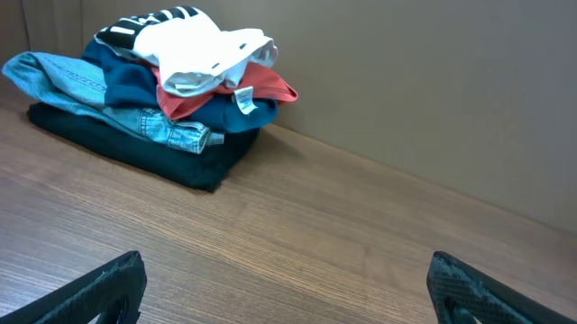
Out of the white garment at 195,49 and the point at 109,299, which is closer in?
point at 109,299
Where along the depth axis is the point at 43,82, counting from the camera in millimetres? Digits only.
365
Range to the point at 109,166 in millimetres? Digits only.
362
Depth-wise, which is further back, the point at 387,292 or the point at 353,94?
point at 353,94
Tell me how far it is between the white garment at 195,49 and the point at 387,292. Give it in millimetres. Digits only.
377
